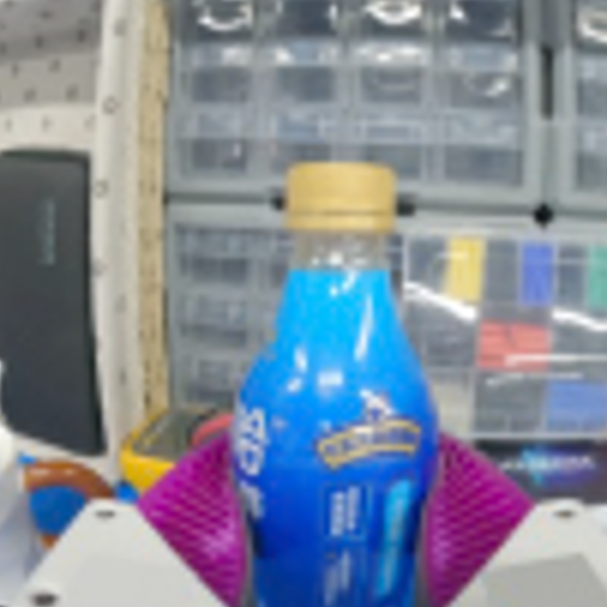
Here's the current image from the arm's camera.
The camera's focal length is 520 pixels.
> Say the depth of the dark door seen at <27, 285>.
I'd say 13 inches.
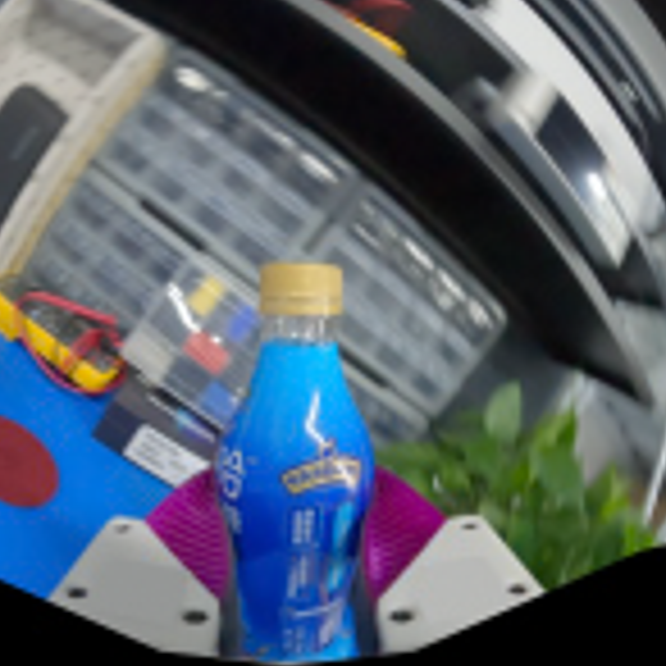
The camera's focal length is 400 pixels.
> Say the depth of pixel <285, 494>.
I'd say 4 inches.
